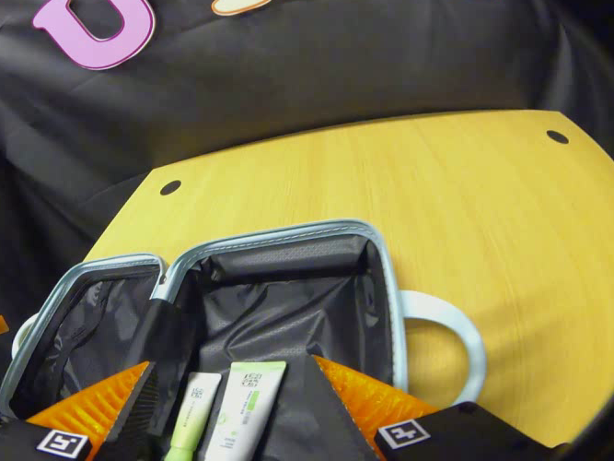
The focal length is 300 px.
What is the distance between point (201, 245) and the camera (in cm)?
29.6

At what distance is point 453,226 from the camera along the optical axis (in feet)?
1.209

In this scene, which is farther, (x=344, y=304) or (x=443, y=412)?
(x=344, y=304)

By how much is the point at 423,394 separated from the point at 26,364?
17.97 inches

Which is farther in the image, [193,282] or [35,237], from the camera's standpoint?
[35,237]

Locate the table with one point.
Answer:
[511,214]

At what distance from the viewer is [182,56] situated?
45.7cm

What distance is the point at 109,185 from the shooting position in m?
0.658

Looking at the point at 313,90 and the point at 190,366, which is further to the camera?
the point at 313,90

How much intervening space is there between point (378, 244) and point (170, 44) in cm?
55.6

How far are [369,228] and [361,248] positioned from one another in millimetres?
28

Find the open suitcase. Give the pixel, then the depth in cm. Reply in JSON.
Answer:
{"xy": [281, 306], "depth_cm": 30.7}

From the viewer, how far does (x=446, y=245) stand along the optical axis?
1.146ft

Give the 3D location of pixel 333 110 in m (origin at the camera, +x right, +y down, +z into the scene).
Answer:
(0.071, -0.285, 0.583)

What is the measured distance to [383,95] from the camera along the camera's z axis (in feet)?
1.845

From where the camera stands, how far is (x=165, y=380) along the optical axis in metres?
0.212

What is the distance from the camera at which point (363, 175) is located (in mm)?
485

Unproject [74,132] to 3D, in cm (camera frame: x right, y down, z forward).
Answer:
(-55.1, -29.2, 52.4)

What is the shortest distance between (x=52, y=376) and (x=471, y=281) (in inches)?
20.78
